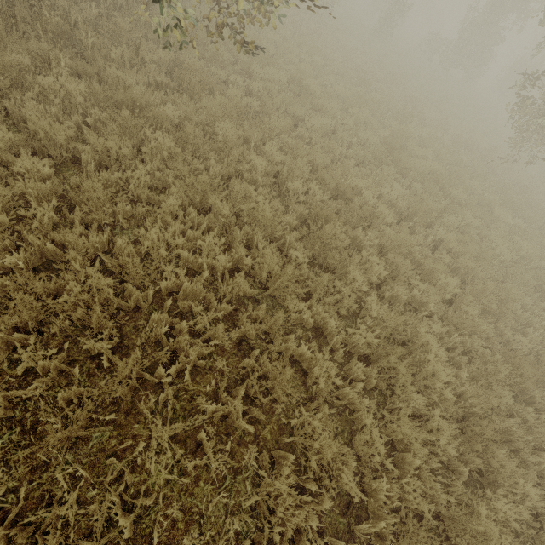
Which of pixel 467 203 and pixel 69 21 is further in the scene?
pixel 467 203

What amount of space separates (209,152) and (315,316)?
12.5 feet

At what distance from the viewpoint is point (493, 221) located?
8766mm

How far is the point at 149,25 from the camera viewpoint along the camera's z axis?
747cm

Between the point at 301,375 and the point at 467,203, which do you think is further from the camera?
the point at 467,203

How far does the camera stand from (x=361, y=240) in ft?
18.6

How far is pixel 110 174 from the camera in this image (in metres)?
4.12

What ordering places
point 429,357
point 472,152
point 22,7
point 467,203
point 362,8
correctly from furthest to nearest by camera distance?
point 362,8, point 472,152, point 467,203, point 22,7, point 429,357

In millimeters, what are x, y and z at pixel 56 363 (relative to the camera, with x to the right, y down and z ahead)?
(-2146, 902, 2709)

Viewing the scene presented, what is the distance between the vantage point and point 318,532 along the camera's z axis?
285 centimetres

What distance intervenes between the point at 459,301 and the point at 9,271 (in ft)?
24.4

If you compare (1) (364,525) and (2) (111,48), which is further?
(2) (111,48)

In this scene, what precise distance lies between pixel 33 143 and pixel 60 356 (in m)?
3.29

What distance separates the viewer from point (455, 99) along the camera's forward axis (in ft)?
57.1

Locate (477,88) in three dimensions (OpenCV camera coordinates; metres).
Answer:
(18.45, -16.53, 24.55)

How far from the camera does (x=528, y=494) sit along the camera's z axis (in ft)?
11.5

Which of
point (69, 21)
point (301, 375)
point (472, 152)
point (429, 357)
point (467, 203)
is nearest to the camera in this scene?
point (301, 375)

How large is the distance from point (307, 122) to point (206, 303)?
6.31 m

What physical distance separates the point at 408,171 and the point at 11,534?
10503 millimetres

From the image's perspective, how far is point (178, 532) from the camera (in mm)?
2486

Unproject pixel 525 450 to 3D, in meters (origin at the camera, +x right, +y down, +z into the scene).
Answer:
(3.84, 2.71, 4.13)

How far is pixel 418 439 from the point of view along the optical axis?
342 cm

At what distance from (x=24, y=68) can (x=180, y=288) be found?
507 cm
